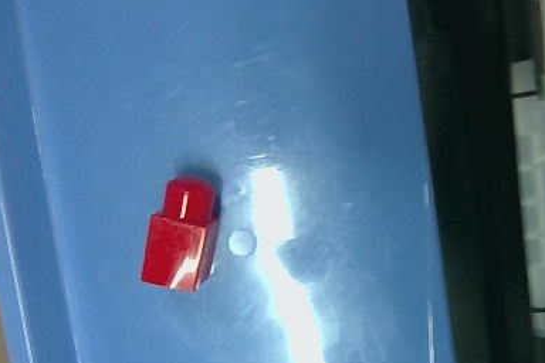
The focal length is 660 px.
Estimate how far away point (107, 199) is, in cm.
37.8
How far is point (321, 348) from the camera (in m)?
0.397
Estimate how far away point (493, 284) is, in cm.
23.5
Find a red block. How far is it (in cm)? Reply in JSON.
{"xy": [185, 227], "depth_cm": 35.0}
